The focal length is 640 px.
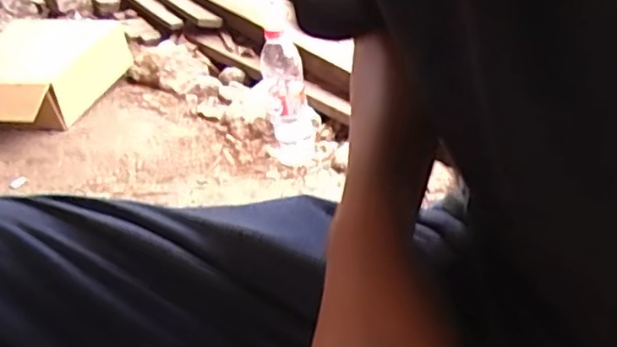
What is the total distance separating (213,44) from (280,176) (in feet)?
1.739

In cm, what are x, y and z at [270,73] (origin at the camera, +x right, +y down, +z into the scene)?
(-6.0, -15.9, 101.1)

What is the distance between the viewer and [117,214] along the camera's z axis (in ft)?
1.282

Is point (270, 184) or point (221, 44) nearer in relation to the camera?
point (270, 184)

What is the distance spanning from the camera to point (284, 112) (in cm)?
99.8

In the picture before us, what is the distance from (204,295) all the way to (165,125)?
879 mm

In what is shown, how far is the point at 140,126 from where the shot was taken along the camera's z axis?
1.216 metres

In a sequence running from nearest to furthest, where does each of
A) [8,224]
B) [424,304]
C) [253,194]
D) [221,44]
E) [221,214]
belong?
1. [424,304]
2. [8,224]
3. [221,214]
4. [253,194]
5. [221,44]

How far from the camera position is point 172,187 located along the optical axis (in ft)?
3.392

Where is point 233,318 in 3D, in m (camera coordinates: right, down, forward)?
(-0.045, 0.087, 0.387)

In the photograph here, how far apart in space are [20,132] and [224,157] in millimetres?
364

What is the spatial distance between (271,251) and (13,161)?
849 mm

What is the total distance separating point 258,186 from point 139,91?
437 mm

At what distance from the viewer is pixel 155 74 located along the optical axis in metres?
1.345

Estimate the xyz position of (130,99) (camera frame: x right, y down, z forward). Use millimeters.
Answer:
(-357, -150, 1293)

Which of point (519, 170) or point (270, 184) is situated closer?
point (519, 170)

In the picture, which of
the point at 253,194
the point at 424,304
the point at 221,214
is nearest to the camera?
the point at 424,304

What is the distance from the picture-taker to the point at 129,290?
378mm

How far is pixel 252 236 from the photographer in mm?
401

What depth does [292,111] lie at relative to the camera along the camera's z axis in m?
1.002

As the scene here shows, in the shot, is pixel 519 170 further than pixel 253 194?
No

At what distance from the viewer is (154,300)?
380 mm
